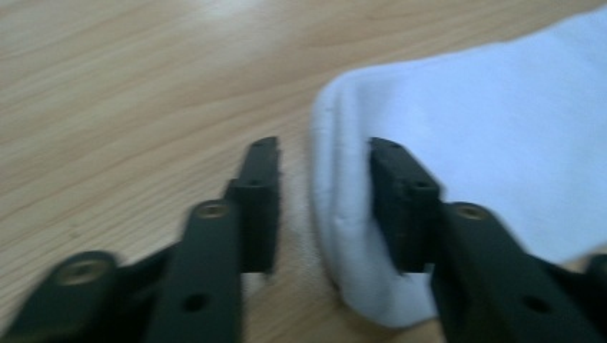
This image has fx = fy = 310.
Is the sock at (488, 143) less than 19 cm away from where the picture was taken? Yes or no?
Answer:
Yes
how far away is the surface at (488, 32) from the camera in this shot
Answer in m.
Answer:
It's roughly 0.140 m from the lens.
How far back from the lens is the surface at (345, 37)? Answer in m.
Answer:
That's 0.141 m.
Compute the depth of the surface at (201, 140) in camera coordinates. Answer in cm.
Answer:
It's roughly 12.4 cm from the lens.
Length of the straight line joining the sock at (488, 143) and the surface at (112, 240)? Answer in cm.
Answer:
Close to 13.7 cm.
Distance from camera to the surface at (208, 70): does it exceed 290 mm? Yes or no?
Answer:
No
